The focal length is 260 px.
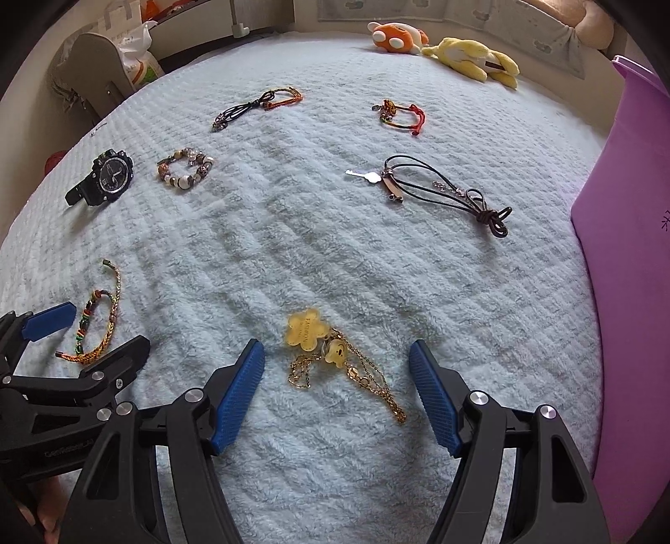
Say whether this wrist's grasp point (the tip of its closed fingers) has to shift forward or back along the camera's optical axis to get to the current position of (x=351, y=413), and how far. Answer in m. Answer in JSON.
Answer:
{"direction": "back", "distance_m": 0.028}

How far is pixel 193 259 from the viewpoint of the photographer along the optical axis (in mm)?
137

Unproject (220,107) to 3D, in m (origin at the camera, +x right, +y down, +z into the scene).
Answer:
(-0.154, -0.236, 0.255)

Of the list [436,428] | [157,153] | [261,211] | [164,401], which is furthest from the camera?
[157,153]

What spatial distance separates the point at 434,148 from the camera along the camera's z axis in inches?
7.78

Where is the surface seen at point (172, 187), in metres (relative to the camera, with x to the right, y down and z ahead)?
(-0.140, -0.084, 0.176)

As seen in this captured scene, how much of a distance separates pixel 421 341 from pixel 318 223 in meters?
0.087

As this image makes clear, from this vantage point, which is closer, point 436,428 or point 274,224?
point 436,428

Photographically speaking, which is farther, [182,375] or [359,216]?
[359,216]

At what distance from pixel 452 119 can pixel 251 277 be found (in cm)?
28.8

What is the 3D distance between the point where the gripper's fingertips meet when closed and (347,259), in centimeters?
5.1

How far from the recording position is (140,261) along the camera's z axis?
138 millimetres

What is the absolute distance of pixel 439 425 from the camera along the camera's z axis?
0.070 meters

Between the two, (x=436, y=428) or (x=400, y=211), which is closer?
(x=436, y=428)

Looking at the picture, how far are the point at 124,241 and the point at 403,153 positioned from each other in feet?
0.774

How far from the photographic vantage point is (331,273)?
5.19 inches

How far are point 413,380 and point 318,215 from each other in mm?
105

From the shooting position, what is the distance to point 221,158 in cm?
19.0

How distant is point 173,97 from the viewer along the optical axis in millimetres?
315

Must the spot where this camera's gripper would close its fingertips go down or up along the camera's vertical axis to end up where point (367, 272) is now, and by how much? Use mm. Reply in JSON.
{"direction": "up", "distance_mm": 43}

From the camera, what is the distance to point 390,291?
127mm

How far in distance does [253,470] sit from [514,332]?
14.9 cm

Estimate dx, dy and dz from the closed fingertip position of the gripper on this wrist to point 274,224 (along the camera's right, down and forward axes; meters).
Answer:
(-0.038, -0.073, 0.019)

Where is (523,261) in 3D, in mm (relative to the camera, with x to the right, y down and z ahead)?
(127, -17, 141)

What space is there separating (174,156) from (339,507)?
0.996 feet

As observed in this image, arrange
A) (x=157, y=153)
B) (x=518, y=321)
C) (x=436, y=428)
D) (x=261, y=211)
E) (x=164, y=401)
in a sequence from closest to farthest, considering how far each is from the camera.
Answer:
(x=436, y=428), (x=164, y=401), (x=518, y=321), (x=261, y=211), (x=157, y=153)

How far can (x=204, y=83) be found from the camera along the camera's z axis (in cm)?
33.8
